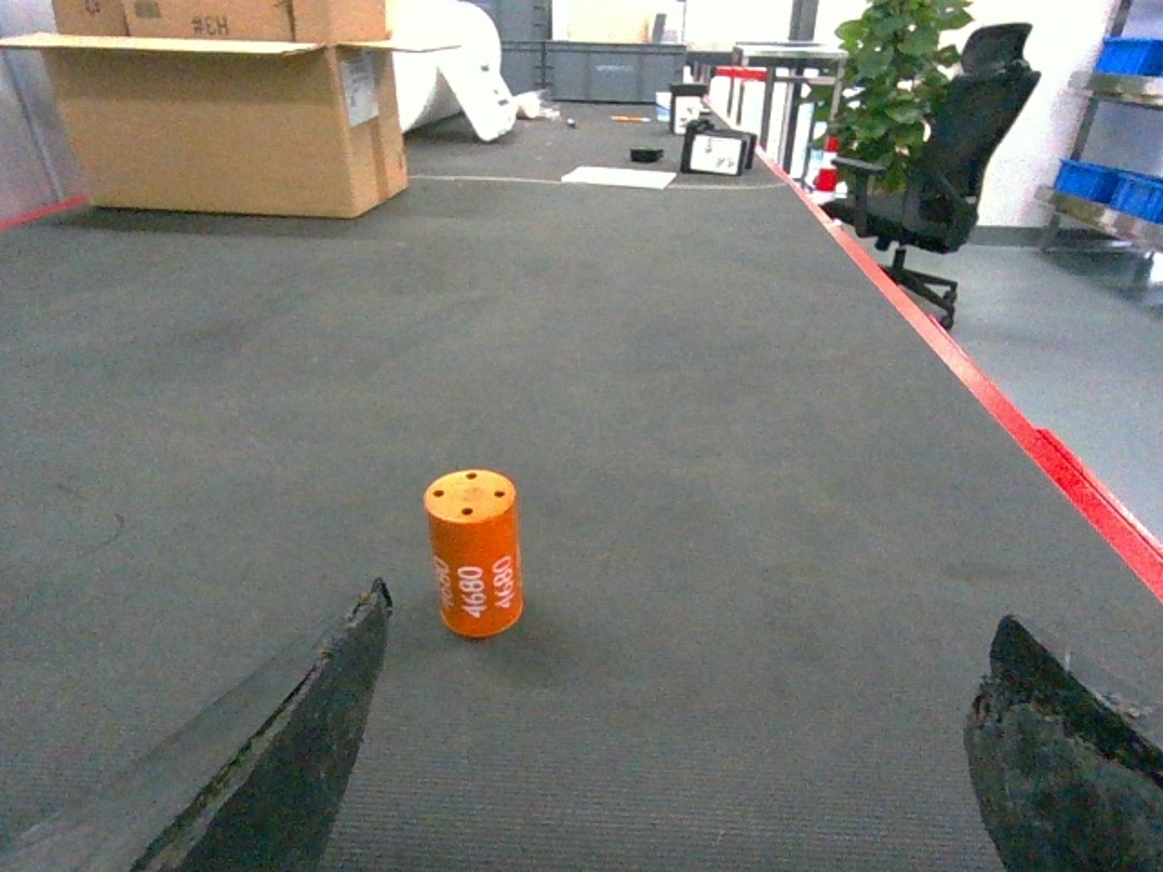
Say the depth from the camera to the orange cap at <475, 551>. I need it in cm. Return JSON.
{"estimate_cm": 36.3}
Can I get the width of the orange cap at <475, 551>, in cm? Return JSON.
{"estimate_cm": 4.4}
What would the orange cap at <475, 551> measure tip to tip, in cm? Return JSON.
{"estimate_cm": 9.1}
